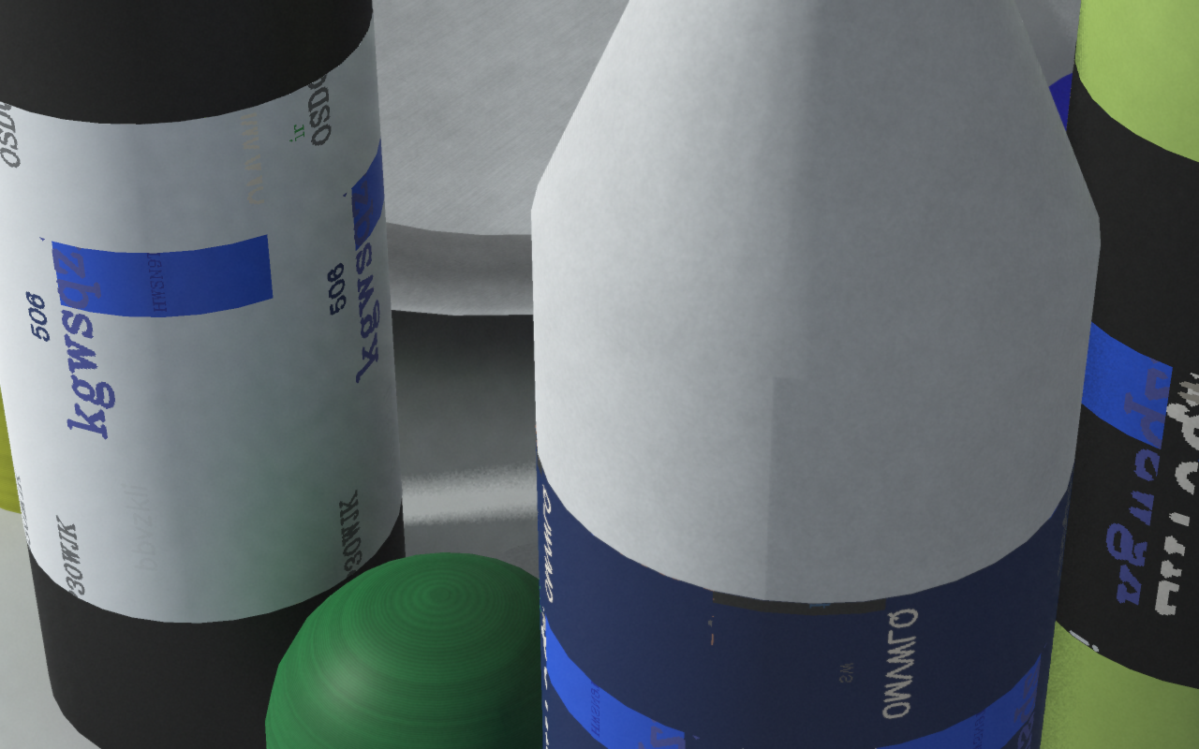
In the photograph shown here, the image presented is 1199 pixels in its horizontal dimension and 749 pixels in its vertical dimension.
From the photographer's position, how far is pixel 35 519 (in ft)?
1.72

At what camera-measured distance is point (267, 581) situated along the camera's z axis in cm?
51.7

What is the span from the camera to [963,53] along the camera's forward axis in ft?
1.08

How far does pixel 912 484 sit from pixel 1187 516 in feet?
0.50

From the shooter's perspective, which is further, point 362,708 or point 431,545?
point 431,545

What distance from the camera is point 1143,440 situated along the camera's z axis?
0.48m

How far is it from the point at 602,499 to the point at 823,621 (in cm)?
3.3

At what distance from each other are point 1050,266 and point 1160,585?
0.541 feet

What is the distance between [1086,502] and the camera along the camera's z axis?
19.57 inches

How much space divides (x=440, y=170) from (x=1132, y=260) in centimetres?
29.4

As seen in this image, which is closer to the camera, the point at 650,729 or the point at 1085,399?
the point at 650,729

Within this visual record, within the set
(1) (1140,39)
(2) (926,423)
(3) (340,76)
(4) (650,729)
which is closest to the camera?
(2) (926,423)

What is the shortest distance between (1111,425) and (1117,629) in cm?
4.4

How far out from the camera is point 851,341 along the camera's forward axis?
1.090 feet

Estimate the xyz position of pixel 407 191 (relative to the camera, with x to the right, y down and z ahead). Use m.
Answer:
(-0.051, -0.048, 0.715)

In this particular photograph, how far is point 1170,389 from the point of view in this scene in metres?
0.47

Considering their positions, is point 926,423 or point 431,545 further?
point 431,545

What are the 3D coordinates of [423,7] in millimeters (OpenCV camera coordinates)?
(-52, -108, 798)

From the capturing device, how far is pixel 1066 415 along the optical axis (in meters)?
0.36

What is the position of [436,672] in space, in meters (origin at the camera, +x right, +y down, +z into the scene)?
(-0.029, 0.052, 0.474)

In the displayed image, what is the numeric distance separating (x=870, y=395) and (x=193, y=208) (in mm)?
170

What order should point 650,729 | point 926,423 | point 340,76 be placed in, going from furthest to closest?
point 340,76 → point 650,729 → point 926,423

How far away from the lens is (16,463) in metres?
0.53
